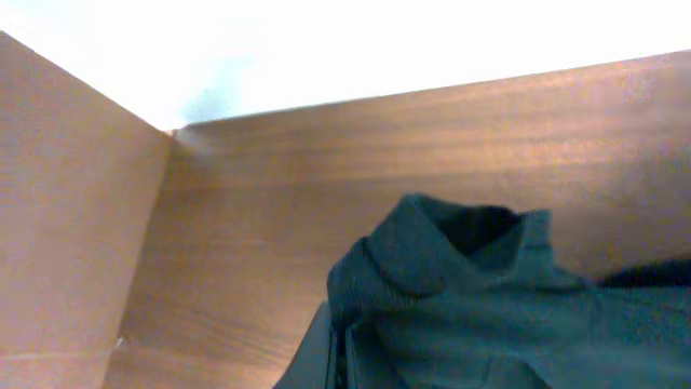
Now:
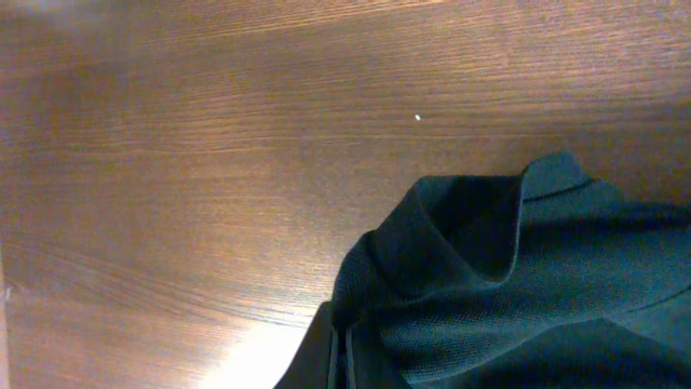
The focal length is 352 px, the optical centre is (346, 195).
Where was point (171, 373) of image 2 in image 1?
out of view
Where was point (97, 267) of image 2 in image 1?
[204, 324]
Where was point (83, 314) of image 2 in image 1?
[181, 363]
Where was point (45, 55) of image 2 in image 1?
[205, 179]
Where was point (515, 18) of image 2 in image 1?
[504, 184]
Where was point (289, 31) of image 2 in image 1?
[371, 180]
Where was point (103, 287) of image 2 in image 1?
[204, 341]
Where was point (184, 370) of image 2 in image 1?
out of view
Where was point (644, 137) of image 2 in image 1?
[583, 253]
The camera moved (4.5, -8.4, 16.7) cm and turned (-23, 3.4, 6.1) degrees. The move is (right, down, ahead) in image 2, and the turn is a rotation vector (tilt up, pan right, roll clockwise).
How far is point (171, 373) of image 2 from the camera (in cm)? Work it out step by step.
In image 1: out of view, so can't triangulate
Depth by eye: about 37.3 cm
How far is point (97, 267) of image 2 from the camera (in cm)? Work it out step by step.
In image 1: (204, 324)
Lens distortion: small
Corrected for the turn = (204, 324) rotated by (23, -3.4, -6.1) degrees = (196, 193)
Shift in x = 196 - 97 = 99 px
Pixels from centre = 196 - 346 = -150 px
Depth = (focal length * move right - pixels from centre * move ahead) / shift = (352 * 4.5 - (-150) * 16.7) / 99 = (1584 - (-2505)) / 99 = 4089 / 99 = 41.3 cm
